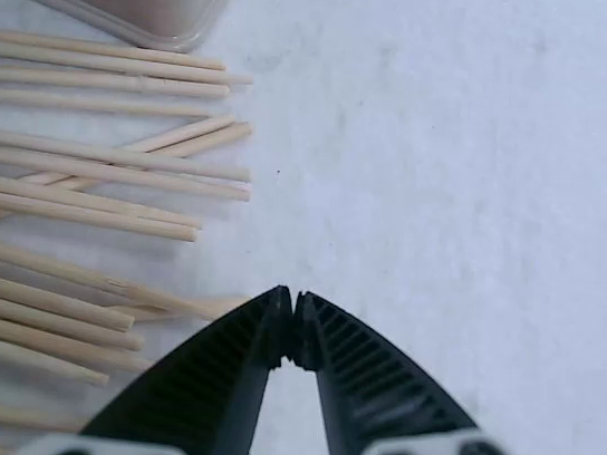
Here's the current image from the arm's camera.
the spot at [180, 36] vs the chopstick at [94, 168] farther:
the spot at [180, 36]
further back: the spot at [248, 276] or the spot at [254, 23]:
the spot at [254, 23]
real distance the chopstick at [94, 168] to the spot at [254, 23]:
4 inches
